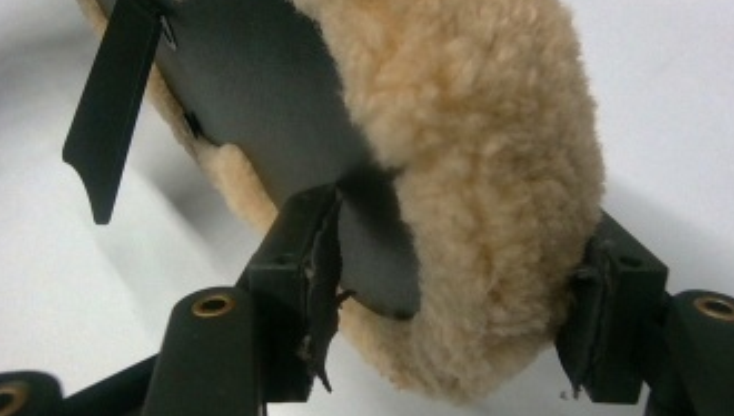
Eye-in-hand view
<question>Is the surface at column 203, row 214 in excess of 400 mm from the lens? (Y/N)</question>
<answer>N</answer>
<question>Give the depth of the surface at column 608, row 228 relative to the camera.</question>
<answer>approx. 83 mm</answer>
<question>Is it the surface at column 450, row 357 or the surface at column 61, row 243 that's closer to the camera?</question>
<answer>the surface at column 450, row 357</answer>
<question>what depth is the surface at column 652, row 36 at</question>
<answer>approx. 212 mm</answer>
